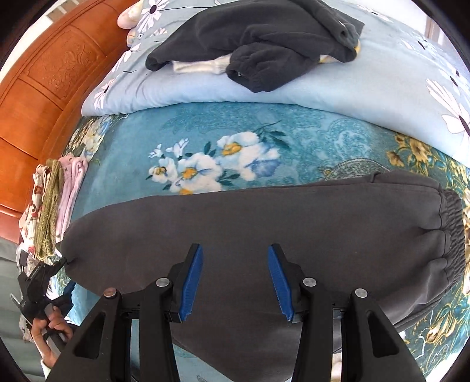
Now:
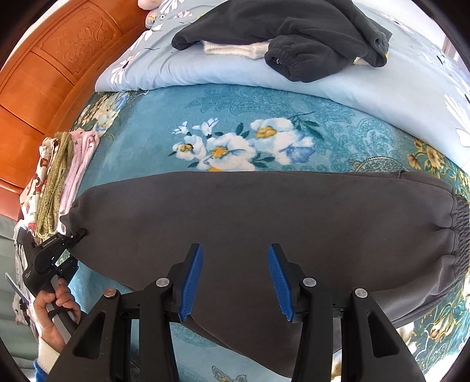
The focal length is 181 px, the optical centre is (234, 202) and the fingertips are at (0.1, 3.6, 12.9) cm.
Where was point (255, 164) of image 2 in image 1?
[221, 182]
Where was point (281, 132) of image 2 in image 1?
[246, 147]
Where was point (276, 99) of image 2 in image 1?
[242, 113]
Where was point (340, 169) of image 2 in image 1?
[308, 179]
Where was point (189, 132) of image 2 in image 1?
[163, 155]
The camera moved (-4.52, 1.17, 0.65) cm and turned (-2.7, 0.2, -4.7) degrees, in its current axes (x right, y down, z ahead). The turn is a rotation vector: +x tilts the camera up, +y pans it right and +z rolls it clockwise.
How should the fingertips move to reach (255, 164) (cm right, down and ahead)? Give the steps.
Match in image 1: (221, 182)
Lens distortion: small
Without the rotation = (221, 182) rotated by (2.7, -0.2, 4.7) degrees = (222, 172)
Disparity in x = 222 − 255 = -33 px
Pixels from centre = 222 − 234 = -12 px
Depth = (focal length × move right − pixels from centre × move ahead) / disparity = (181 × (-4.52) − (-12) × 0.65) / (-33) = (-818.12 − (-7.8)) / (-33) = -810.32 / (-33) = 24.6 cm
Right of the camera ≈ 3.0 cm
Down from the camera ≈ -5.2 cm
From the fingertips = (right, down, depth) − fingertips = (3.0, -5.2, 24.6) − (0.1, 3.6, 12.9) = (2.9, -8.8, 11.7) cm
Between the fingers? no
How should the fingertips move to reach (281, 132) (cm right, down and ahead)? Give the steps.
Match in image 1: (246, 147)
Lens distortion: too large to triangulate
Estimated depth ≈ 24.6 cm
Right of the camera ≈ 6.9 cm
Down from the camera ≈ -10.3 cm
From the fingertips = (right, down, depth) − fingertips = (6.9, -10.3, 24.6) − (0.1, 3.6, 12.9) = (6.8, -13.9, 11.7) cm
Between the fingers? no
